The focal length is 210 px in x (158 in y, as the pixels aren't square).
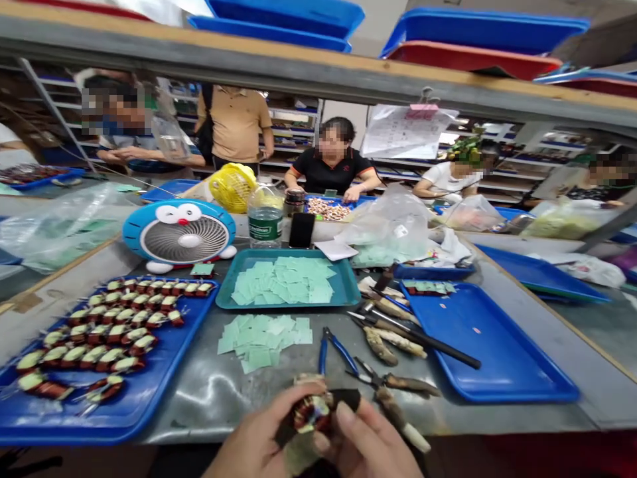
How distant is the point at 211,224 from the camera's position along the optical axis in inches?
20.85

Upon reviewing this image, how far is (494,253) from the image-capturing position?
85.0cm

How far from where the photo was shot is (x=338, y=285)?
581mm

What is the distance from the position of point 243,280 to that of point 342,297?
0.871ft

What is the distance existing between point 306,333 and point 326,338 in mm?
44

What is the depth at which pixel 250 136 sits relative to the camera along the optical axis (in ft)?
4.895

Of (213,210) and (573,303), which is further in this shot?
(573,303)

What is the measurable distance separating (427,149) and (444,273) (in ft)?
1.663

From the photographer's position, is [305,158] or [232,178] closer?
[232,178]

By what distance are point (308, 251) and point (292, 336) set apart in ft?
1.046

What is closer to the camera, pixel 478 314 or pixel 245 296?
pixel 245 296

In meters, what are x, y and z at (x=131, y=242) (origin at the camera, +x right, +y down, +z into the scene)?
(-0.417, 0.011, 0.461)

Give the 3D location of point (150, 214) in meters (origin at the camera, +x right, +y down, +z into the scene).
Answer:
(-0.364, -0.070, 0.446)

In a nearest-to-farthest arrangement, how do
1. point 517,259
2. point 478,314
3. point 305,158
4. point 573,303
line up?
point 478,314 → point 573,303 → point 517,259 → point 305,158

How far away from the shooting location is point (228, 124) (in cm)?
137.5

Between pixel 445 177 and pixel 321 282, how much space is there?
4.572 ft

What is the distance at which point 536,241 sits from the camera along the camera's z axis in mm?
853

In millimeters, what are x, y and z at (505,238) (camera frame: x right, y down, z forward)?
(728, -1, 831)

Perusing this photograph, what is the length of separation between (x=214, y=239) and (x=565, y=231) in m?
1.292

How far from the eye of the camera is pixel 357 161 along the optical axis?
1251 millimetres

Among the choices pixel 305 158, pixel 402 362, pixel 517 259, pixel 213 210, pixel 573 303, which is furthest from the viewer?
pixel 305 158

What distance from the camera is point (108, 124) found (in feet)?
3.131

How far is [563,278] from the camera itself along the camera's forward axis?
0.787 m
